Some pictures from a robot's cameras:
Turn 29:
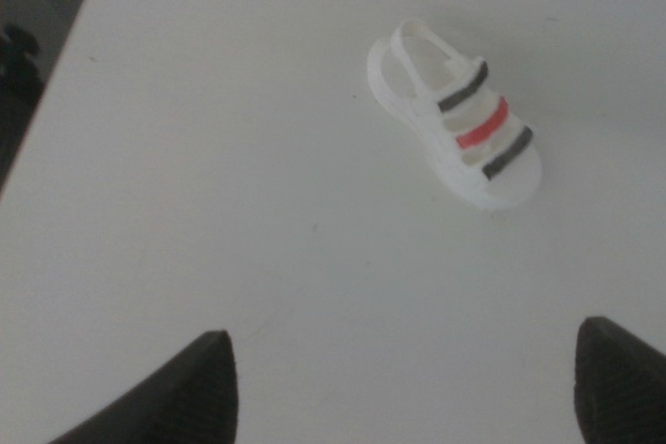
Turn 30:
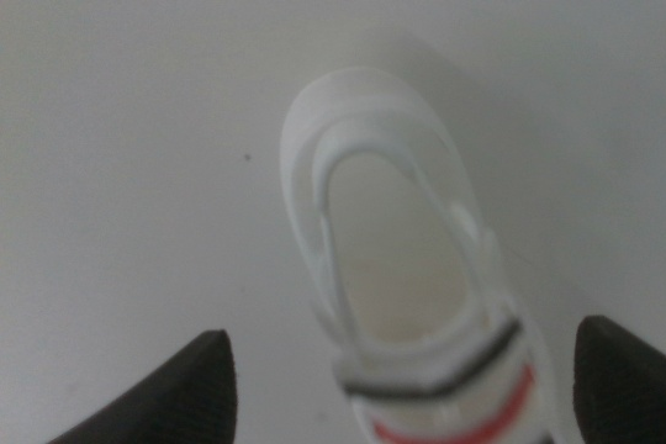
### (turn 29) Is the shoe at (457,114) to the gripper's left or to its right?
Right.

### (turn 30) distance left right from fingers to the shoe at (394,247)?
0.005 meters left.

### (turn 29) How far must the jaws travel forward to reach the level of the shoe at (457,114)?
0.212 meters.

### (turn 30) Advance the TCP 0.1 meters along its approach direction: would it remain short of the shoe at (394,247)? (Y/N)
N.

